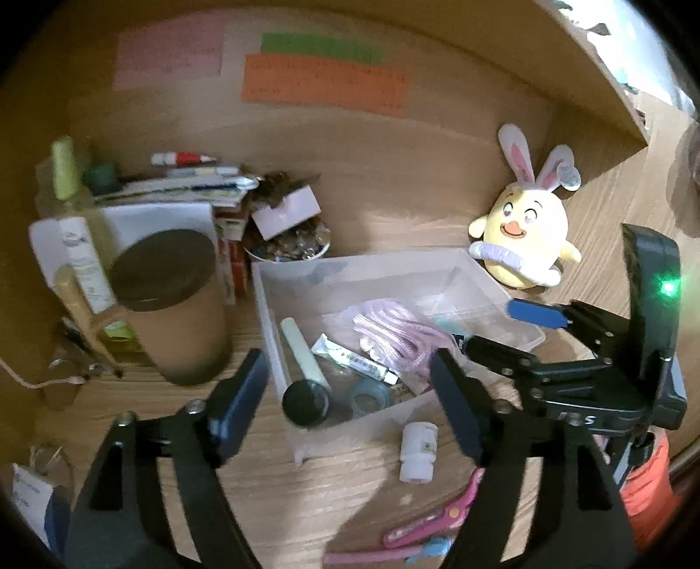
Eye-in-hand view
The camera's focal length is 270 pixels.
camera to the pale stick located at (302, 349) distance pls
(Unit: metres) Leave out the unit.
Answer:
0.243
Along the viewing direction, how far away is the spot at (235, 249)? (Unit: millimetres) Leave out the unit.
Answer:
260
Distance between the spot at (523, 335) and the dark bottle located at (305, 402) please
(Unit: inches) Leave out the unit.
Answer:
9.6
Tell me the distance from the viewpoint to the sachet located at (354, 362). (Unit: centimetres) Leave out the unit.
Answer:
24.3
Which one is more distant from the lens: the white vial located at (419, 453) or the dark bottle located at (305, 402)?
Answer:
white vial
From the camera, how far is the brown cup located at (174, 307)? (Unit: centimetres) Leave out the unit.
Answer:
14.6
